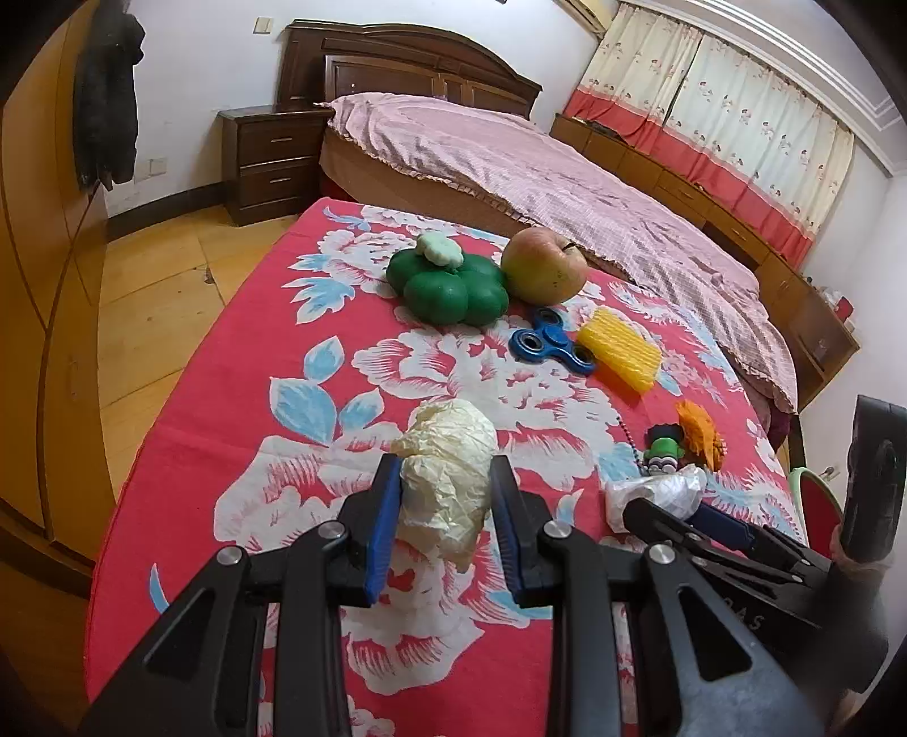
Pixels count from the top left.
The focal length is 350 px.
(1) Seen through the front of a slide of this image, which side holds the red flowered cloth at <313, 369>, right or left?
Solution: left
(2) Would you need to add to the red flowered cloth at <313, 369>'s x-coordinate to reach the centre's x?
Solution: yes
